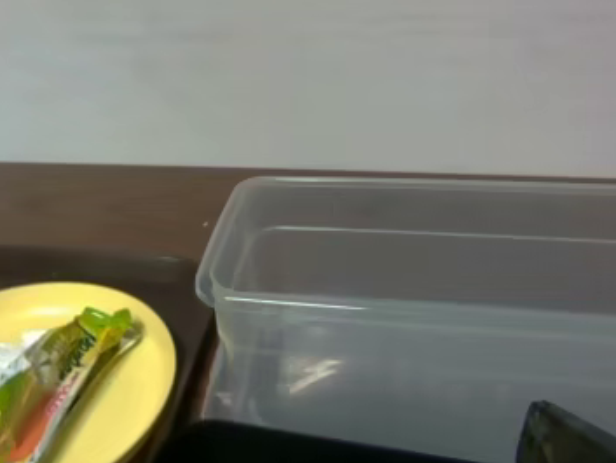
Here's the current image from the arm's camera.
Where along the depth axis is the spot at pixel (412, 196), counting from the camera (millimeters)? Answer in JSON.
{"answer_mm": 344}
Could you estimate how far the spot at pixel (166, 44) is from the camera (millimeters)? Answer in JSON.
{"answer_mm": 562}
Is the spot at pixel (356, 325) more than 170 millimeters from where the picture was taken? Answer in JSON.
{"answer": true}
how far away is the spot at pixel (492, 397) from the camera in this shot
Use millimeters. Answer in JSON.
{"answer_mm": 265}
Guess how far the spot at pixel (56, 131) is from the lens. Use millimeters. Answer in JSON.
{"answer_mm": 620}
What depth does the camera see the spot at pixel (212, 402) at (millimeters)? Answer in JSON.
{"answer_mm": 311}
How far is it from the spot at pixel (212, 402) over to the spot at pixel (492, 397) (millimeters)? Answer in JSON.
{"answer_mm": 145}
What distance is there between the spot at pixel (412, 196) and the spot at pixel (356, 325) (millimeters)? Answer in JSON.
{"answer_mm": 122}
